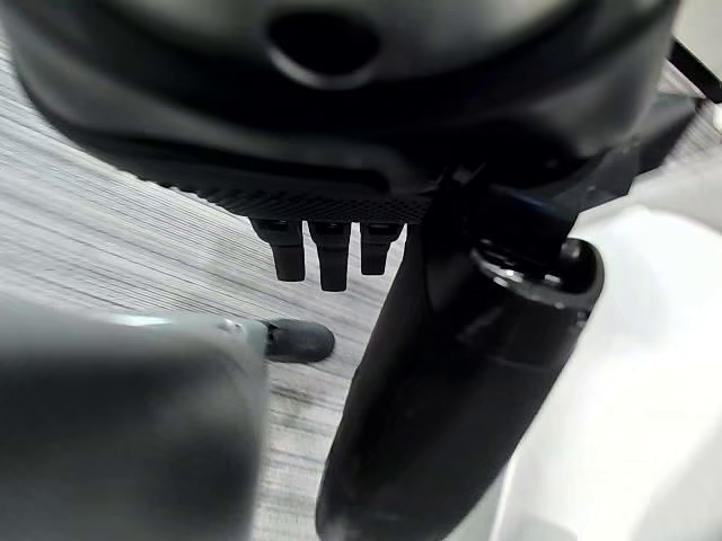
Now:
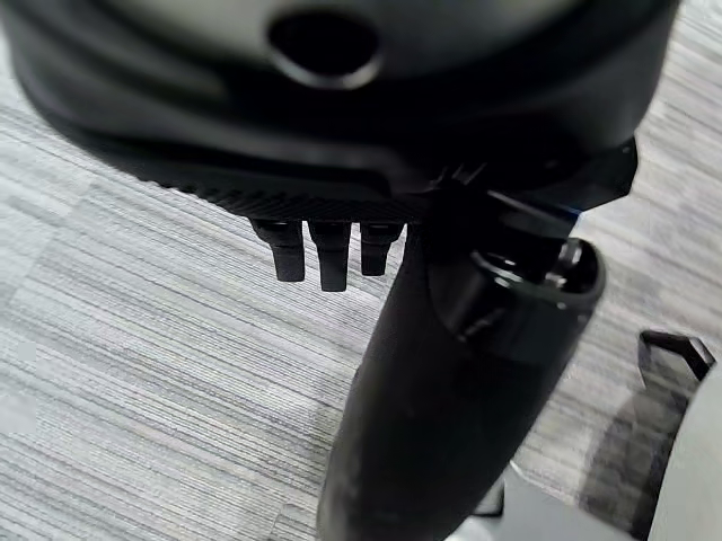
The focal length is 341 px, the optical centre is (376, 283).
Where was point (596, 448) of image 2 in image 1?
hidden
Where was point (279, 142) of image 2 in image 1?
on the gripper
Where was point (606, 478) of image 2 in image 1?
hidden
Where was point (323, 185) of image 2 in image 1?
on the gripper
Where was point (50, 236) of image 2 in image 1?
out of view
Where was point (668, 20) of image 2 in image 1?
on the gripper
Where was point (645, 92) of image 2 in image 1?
on the gripper
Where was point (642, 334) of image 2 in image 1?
hidden
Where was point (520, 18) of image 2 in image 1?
on the gripper
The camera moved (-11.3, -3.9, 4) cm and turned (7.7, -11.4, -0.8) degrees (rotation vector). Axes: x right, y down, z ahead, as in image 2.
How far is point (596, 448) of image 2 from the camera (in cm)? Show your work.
Match in image 1: hidden, so can't triangulate
Estimated depth ≈ 58.3 cm
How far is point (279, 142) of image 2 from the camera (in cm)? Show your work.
Match in image 1: it moves with the camera, so can't triangulate
Estimated depth ≈ 6.6 cm
